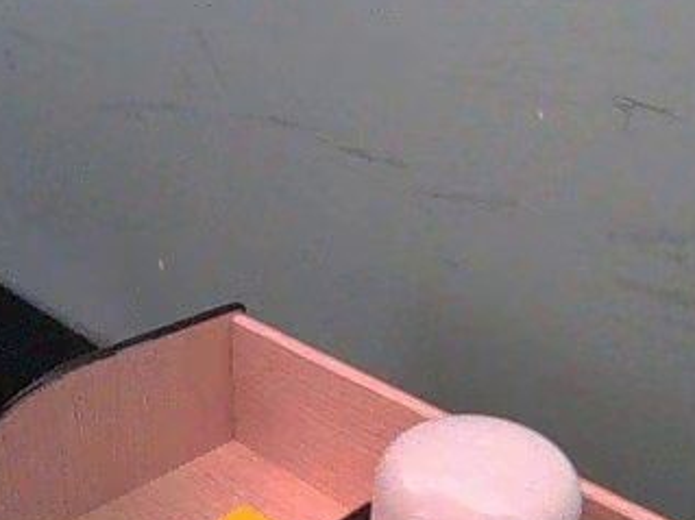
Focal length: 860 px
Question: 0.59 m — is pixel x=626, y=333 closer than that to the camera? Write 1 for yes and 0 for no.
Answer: 1

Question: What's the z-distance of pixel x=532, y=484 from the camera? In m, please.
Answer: around 0.14 m

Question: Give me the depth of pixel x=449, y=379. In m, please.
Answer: around 0.37 m

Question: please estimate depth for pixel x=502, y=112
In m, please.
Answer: around 0.31 m

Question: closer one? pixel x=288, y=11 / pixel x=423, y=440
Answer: pixel x=423, y=440

